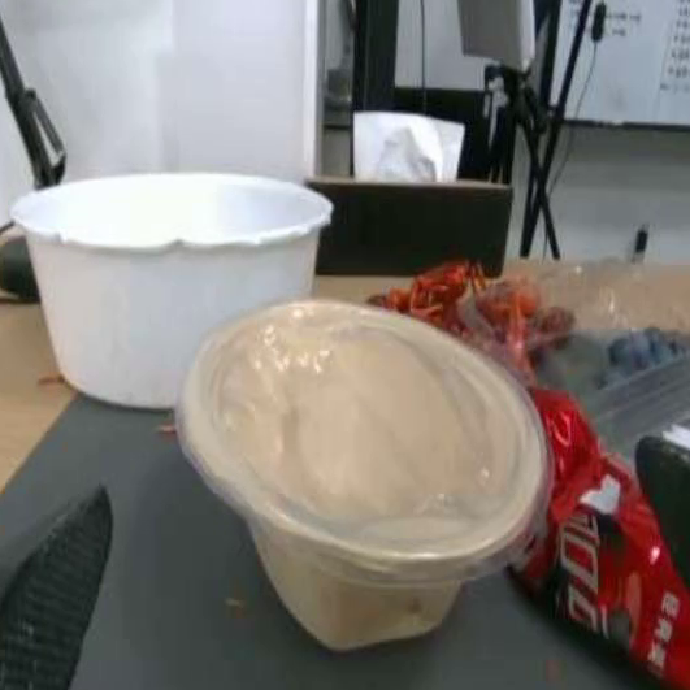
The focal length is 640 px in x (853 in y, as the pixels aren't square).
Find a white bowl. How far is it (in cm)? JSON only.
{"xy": [166, 278], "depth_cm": 37.5}
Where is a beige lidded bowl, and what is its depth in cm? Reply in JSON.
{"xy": [363, 465], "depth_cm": 27.8}
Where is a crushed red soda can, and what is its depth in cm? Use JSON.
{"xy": [623, 578], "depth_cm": 23.7}
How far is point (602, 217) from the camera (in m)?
2.79
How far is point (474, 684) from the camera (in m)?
0.24
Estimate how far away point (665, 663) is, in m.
0.22
